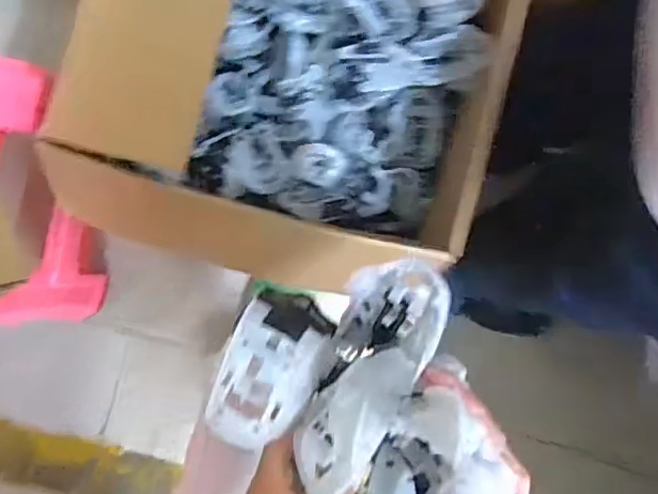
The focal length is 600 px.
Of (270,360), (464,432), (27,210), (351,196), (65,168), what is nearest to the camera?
(464,432)

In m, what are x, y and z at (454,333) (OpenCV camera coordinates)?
(0.249, 0.166, 1.240)

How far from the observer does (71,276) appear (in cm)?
89.7

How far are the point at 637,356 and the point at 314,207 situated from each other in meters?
0.66

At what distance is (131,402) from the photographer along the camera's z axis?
1091 mm

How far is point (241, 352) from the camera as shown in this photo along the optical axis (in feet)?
1.19

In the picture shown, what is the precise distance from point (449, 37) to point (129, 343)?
0.74 metres

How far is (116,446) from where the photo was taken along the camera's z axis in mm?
1095

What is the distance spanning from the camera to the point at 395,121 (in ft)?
2.90

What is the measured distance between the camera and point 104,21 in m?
0.67

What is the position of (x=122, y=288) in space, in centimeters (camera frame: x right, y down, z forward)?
(-36.1, 6.9, 105.4)

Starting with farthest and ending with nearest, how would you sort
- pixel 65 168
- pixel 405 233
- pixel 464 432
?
pixel 405 233, pixel 65 168, pixel 464 432

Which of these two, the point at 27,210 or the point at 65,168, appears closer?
the point at 65,168

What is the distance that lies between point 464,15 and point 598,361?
2.304 feet

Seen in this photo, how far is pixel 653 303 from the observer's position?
102.4 cm

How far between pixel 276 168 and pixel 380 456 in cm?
53.9

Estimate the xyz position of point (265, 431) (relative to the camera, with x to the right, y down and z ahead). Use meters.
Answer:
(-0.037, 0.103, 0.356)

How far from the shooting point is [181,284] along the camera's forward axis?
1.05m

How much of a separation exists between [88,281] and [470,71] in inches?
25.82

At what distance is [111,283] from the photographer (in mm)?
1049

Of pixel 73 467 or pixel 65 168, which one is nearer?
pixel 65 168

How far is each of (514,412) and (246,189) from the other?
73.2cm

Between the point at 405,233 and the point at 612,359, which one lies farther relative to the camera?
the point at 612,359
